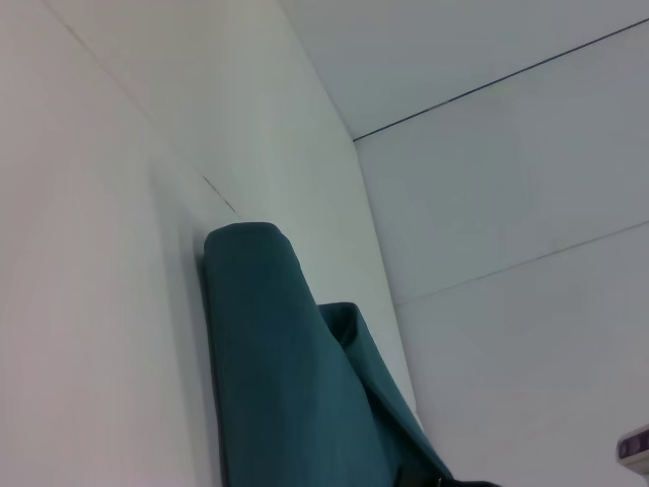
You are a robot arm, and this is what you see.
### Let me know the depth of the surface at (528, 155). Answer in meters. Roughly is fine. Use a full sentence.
The depth of the surface at (528, 155) is 1.06 meters.

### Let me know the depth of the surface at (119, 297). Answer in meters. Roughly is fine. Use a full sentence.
The depth of the surface at (119, 297) is 0.30 meters.

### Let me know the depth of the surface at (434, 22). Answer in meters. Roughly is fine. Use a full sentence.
The depth of the surface at (434, 22) is 1.04 meters.

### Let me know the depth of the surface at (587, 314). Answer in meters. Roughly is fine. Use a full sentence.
The depth of the surface at (587, 314) is 0.89 meters.

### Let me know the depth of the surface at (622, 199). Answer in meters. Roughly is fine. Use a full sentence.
The depth of the surface at (622, 199) is 0.95 meters.

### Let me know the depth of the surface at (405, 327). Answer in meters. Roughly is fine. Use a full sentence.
The depth of the surface at (405, 327) is 1.01 meters.

